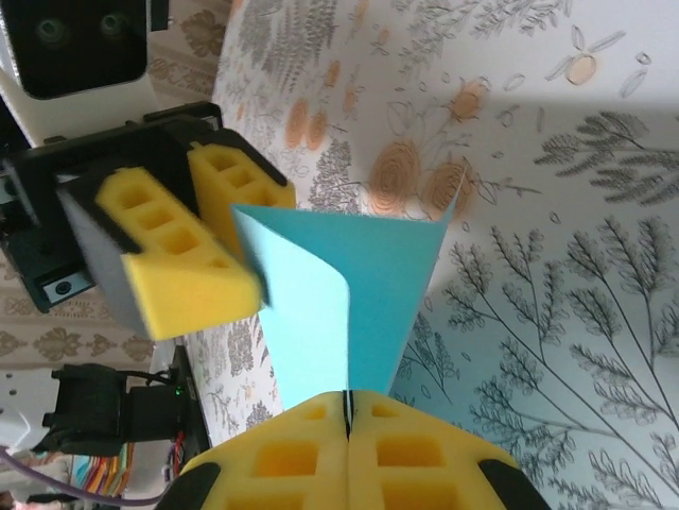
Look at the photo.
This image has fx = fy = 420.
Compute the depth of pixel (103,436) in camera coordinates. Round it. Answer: Depth: 43 cm.
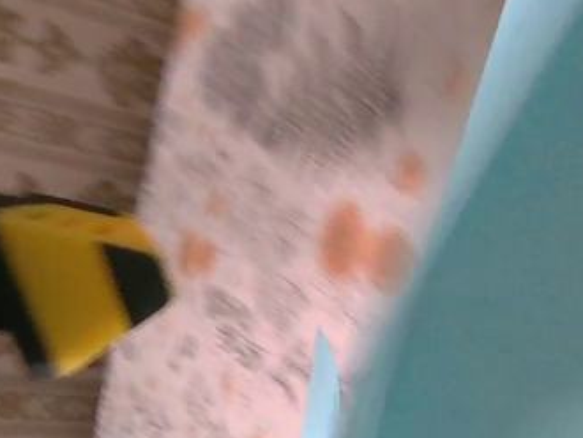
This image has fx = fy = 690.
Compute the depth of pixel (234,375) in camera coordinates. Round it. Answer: Depth: 43 cm.
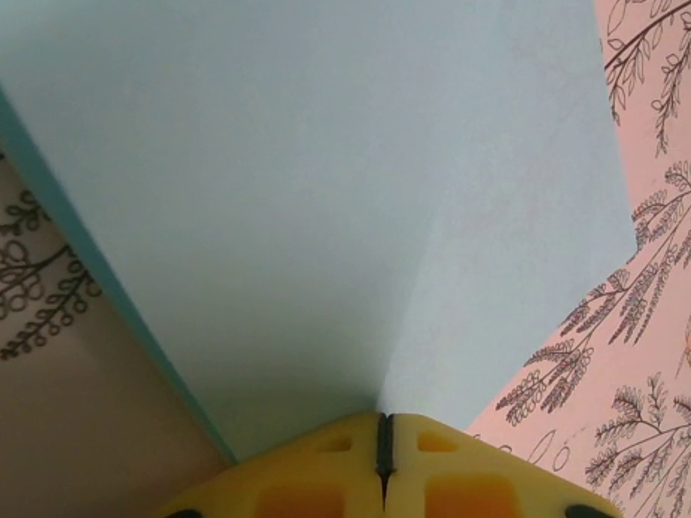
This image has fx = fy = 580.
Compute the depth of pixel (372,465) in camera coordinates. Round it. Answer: Depth: 7 cm.
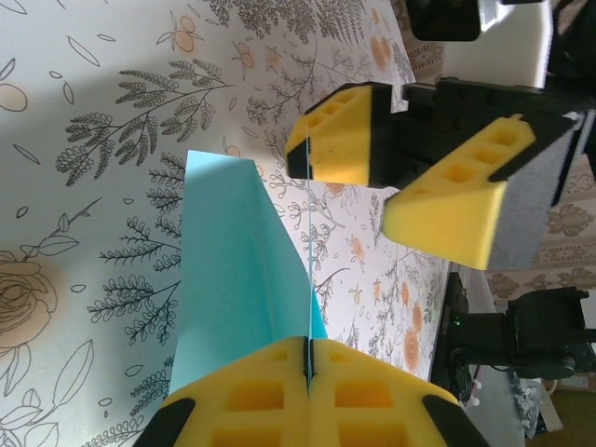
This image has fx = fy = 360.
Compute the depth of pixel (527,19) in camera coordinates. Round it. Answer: Depth: 15 cm.
